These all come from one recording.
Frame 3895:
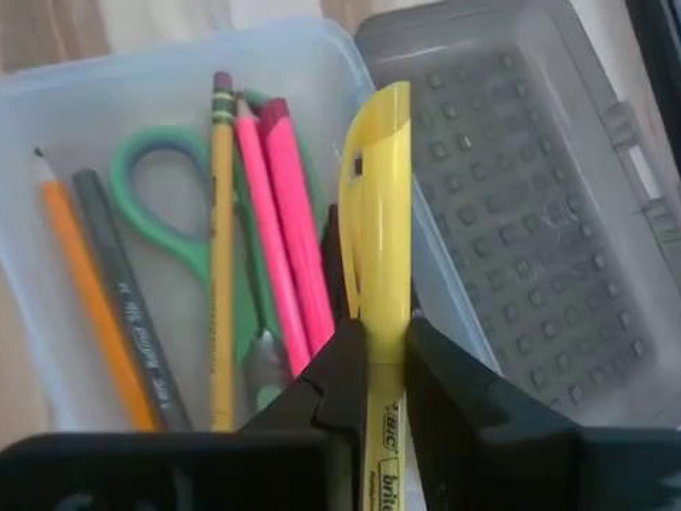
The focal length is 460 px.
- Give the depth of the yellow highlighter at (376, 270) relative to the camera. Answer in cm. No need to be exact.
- From the look of it, the yellow highlighter at (376, 270) is 10 cm from the camera.
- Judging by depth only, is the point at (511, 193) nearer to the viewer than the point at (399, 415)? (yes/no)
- no
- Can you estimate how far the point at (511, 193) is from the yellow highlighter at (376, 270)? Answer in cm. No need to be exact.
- Measured in 3D, the distance from the yellow highlighter at (376, 270) to the point at (511, 193) is 16 cm.
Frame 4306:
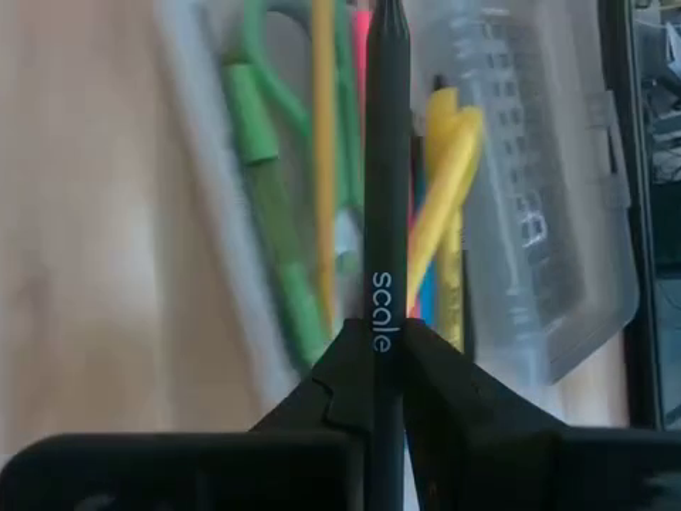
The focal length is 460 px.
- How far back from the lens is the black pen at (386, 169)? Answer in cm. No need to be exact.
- The z-distance from the camera to the black pen at (386, 169) is 9 cm.
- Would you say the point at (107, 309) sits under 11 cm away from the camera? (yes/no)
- no
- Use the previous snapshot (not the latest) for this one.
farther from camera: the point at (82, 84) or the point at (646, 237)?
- Between the point at (82, 84) and the point at (646, 237), the more distant from the lens is the point at (646, 237).
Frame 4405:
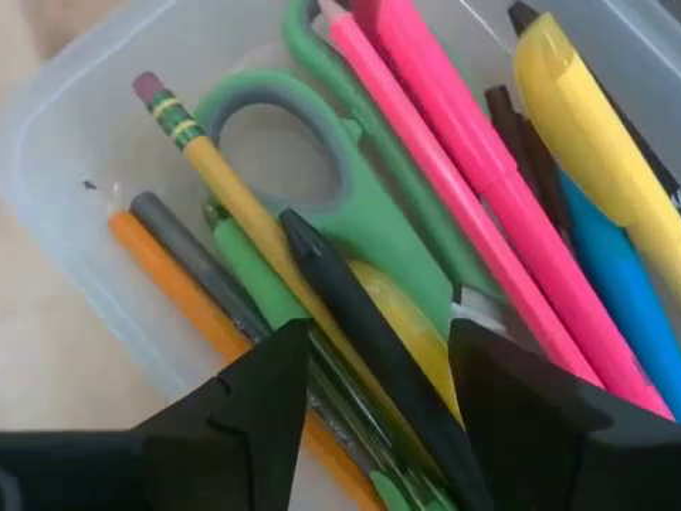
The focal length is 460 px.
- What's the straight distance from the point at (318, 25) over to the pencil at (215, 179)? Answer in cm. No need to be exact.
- Measured point to point, the point at (318, 25) and the pencil at (215, 179) are 5 cm apart.
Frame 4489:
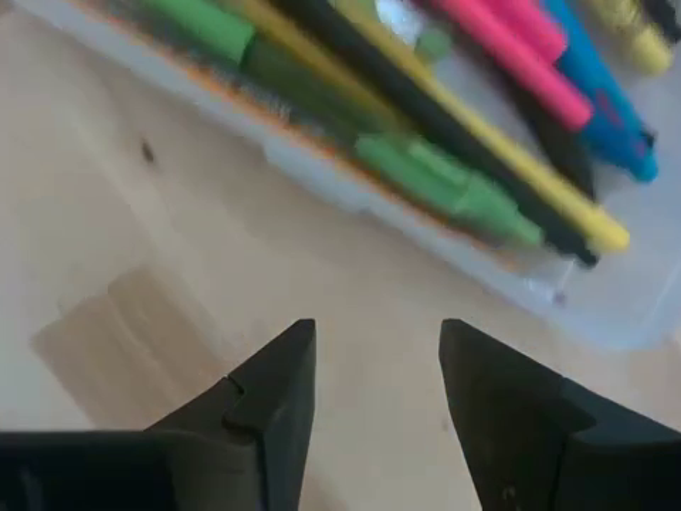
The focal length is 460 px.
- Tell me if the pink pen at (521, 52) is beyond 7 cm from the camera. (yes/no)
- yes
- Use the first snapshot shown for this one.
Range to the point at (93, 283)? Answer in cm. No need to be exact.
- The range from the camera to the point at (93, 283) is 15 cm.
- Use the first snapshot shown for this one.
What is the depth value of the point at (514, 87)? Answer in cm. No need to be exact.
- In camera coordinates, the point at (514, 87) has a depth of 25 cm.
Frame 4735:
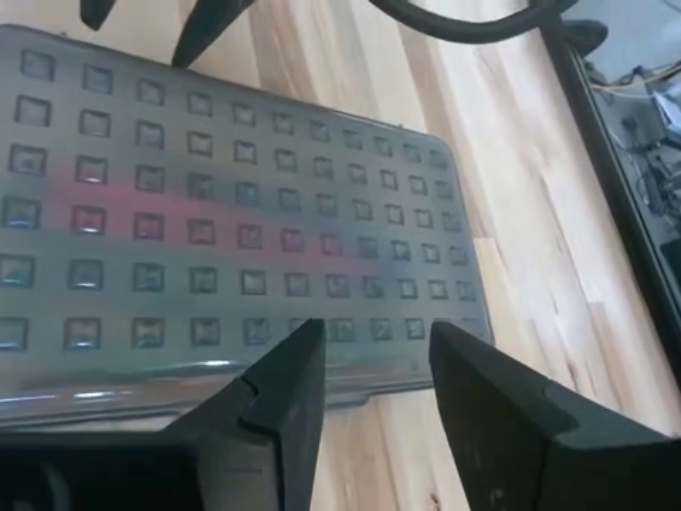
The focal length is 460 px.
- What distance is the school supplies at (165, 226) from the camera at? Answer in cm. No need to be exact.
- Relative to the camera, the school supplies at (165, 226) sit at a depth of 14 cm.
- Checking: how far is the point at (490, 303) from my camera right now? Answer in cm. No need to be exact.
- Looking through the camera, the point at (490, 303) is about 31 cm away.
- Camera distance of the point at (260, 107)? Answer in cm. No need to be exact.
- From the lens, the point at (260, 107) is about 18 cm away.
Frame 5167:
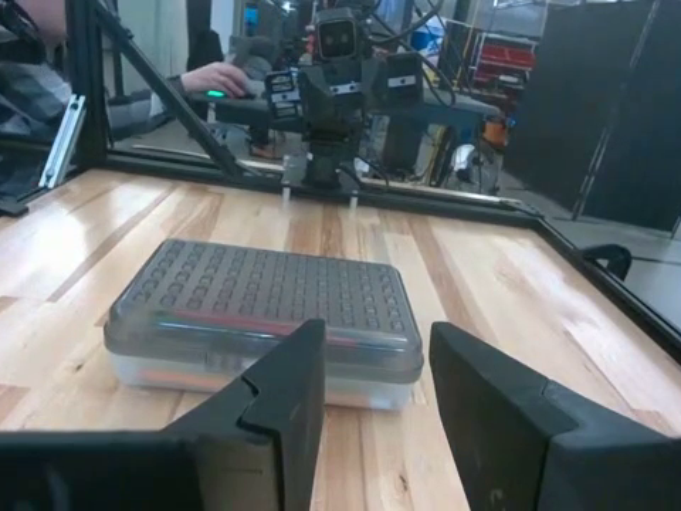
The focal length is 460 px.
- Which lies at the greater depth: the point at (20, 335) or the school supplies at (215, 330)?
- Of the two, the point at (20, 335) and the school supplies at (215, 330), the farther is the point at (20, 335).
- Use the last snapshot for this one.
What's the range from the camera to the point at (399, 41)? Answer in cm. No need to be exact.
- The point at (399, 41) appears at a camera distance of 60 cm.
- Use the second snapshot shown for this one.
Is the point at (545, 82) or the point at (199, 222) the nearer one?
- From the camera's viewpoint, the closer of the point at (545, 82) and the point at (199, 222) is the point at (199, 222).
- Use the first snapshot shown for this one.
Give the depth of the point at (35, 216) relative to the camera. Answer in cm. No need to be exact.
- The camera sees the point at (35, 216) at a depth of 14 cm.
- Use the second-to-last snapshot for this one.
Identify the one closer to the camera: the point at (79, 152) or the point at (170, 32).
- Of the point at (79, 152) and the point at (170, 32), the camera is closer to the point at (79, 152).
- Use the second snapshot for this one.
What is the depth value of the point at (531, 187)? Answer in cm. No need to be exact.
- The point at (531, 187) lies at roughly 29 cm from the camera.
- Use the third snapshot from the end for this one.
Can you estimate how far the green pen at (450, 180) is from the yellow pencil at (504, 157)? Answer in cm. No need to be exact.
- The distance from the yellow pencil at (504, 157) to the green pen at (450, 180) is 2 cm.
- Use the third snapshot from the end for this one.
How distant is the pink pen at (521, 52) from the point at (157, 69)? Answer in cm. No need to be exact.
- The distance separating the point at (157, 69) and the pink pen at (521, 52) is roughly 11 cm.
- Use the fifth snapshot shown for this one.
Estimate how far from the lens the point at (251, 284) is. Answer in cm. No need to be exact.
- The camera is separated from the point at (251, 284) by 15 cm.
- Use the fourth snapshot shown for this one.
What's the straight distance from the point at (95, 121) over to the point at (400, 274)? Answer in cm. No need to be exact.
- The Euclidean distance from the point at (95, 121) to the point at (400, 274) measures 10 cm.
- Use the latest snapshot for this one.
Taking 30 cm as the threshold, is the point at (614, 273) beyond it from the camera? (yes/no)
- yes
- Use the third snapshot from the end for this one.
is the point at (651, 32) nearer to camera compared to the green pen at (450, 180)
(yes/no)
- no
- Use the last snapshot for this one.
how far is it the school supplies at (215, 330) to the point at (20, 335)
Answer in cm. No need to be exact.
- Taking depth into account, the school supplies at (215, 330) and the point at (20, 335) are 17 cm apart.
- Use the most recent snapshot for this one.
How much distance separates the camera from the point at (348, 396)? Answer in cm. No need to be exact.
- The point at (348, 396) lies at roughly 31 cm from the camera.
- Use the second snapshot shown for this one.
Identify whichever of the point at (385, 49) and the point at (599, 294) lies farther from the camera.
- From the camera's viewpoint, the farther of the point at (385, 49) and the point at (599, 294) is the point at (599, 294).
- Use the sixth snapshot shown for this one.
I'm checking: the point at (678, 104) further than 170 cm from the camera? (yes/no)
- yes
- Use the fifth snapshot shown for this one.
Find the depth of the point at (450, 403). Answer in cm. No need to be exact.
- From the look of it, the point at (450, 403) is 9 cm from the camera.
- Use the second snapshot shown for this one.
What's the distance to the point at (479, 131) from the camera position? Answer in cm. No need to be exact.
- The distance between the camera and the point at (479, 131) comes out to 20 cm.
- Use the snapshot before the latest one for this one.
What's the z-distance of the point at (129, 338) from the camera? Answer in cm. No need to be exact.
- Measured from the camera, the point at (129, 338) is 13 cm away.
